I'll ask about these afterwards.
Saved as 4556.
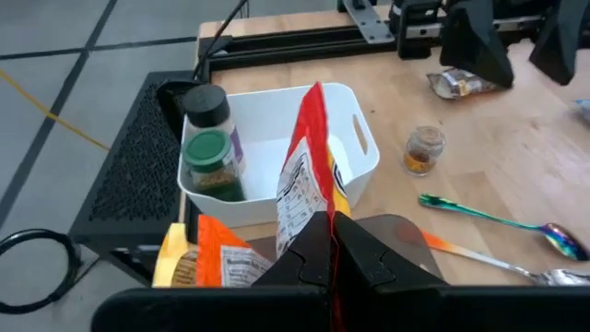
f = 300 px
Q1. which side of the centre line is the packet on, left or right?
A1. right

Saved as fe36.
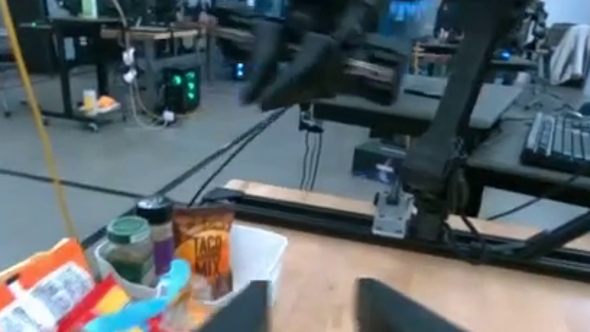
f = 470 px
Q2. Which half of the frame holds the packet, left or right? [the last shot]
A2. left

